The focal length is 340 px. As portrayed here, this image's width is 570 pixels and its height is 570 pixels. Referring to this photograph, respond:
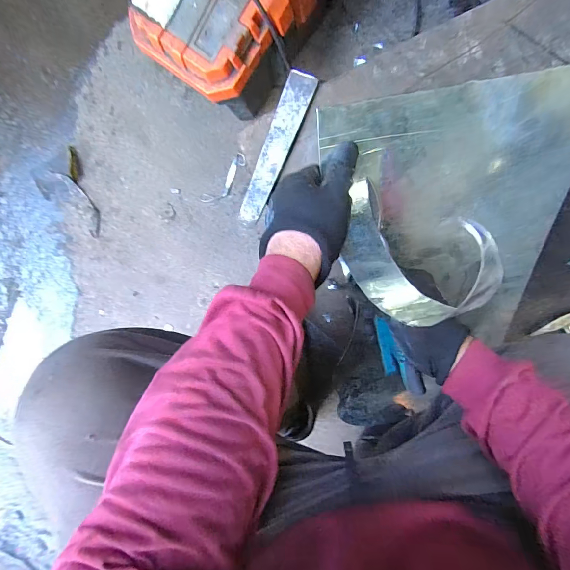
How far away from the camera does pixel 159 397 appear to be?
0.251m

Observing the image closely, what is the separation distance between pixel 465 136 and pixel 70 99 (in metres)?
0.797

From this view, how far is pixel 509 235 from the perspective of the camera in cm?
44.7

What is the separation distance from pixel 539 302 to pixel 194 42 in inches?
28.91

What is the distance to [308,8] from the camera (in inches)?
19.95

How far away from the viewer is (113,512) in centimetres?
20.5

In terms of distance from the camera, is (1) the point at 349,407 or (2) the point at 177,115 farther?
(2) the point at 177,115

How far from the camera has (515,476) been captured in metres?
0.293

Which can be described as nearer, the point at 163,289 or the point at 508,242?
the point at 508,242

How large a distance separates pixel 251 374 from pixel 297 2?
53.1 centimetres

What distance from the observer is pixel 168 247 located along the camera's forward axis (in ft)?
2.433

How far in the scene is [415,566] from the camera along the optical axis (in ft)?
0.827

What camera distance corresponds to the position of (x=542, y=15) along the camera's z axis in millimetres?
333

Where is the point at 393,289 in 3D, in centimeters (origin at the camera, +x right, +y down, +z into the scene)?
(10.1, 0.4, 31.3)

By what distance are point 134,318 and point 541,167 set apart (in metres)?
0.778

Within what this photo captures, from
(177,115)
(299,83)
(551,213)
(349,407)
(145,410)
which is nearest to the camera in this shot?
(145,410)

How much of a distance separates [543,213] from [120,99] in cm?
79.5

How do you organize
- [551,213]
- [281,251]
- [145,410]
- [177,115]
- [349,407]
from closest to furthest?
[145,410] < [281,251] < [551,213] < [349,407] < [177,115]

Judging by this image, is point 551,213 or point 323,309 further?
point 323,309

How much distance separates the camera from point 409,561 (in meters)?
0.255

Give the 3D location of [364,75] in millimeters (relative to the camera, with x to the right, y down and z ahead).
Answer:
(87, -228, 367)

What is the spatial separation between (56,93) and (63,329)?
527mm

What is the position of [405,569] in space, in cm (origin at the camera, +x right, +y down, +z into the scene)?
(8.9, 20.9, 24.7)
